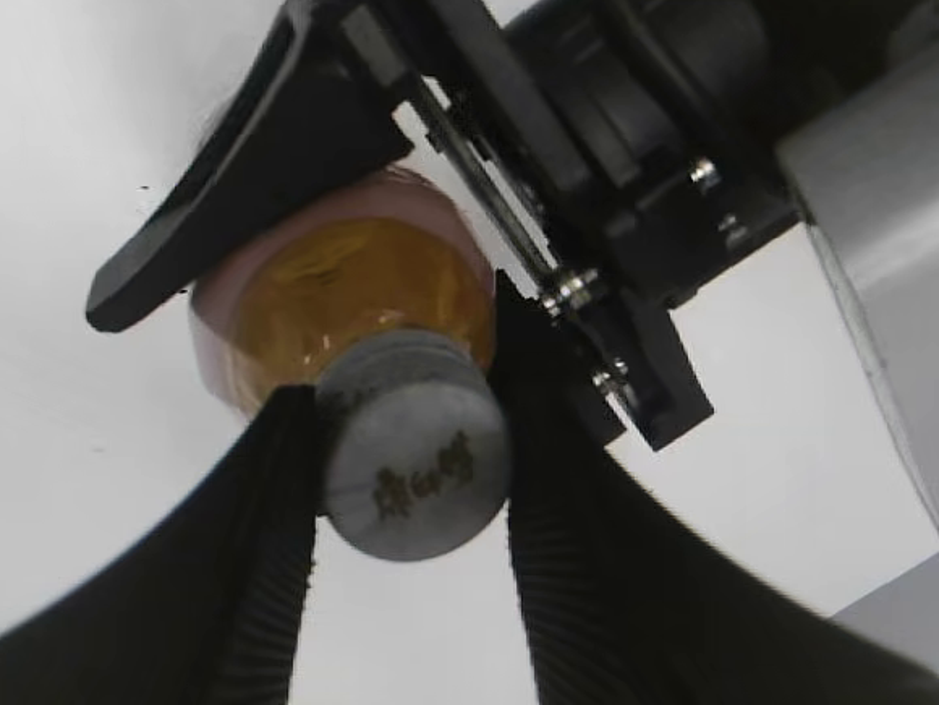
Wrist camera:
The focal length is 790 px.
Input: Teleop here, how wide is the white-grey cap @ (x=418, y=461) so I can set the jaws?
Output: 24 millimeters.
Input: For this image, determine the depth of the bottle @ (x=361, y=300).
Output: 132 millimeters.
